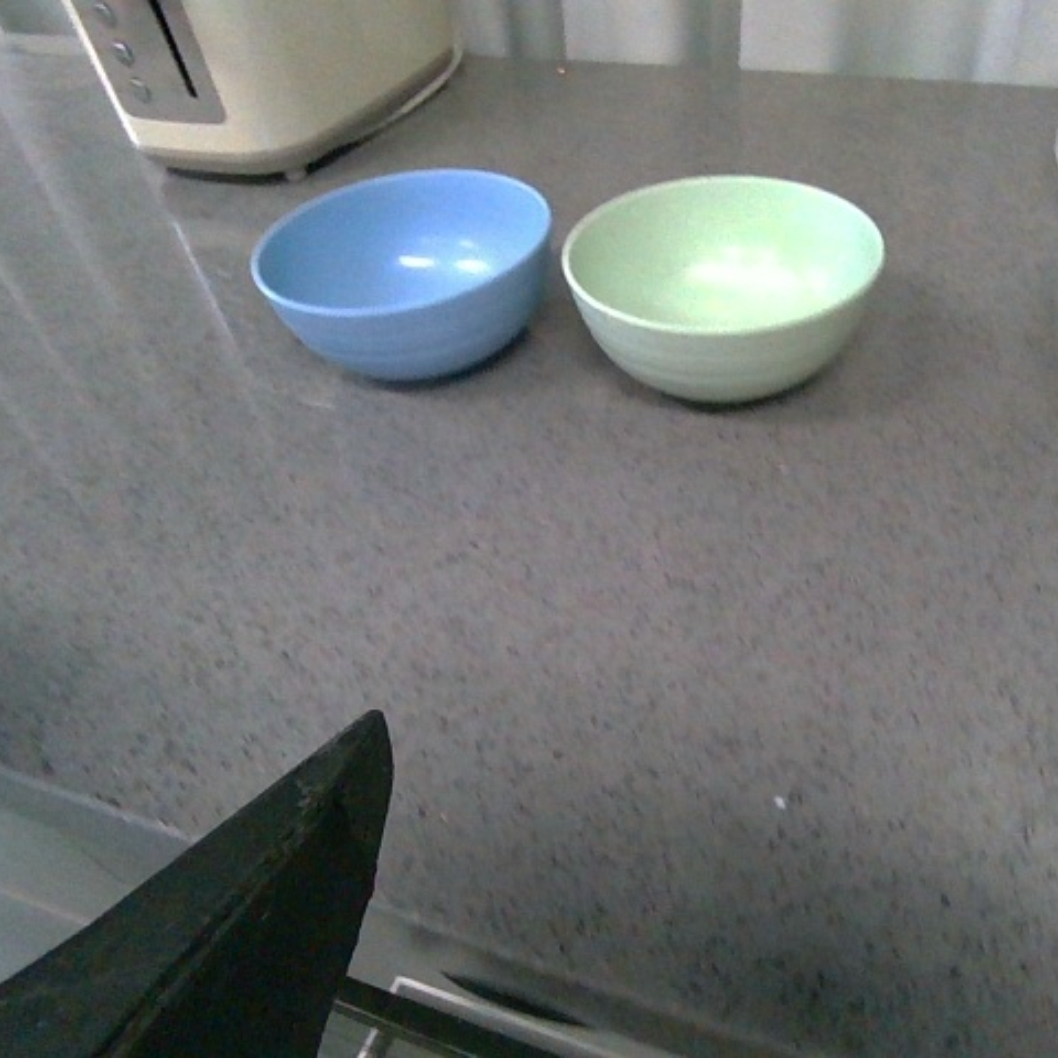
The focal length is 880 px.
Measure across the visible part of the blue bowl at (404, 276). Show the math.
True span ≈ 12.7 cm
Edge pixels: (252, 275), (545, 275)
Span in pixels = 545 − 252 = 293 px
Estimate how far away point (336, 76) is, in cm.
57.5
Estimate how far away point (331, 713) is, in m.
0.278
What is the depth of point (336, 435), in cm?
38.2
